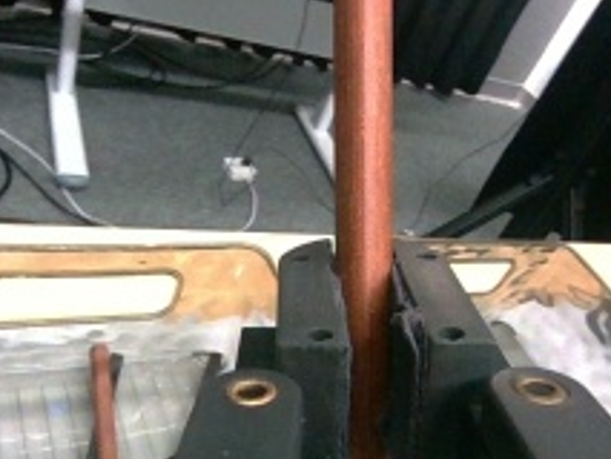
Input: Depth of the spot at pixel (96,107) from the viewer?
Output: 166.5 centimetres
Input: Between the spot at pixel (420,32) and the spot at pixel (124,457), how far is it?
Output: 233.4 centimetres
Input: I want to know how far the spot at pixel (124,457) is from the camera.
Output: 26.0 centimetres
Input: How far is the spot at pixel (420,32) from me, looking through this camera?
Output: 238.4 centimetres
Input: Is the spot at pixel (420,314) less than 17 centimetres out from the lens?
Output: yes
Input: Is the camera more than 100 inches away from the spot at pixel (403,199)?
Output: no
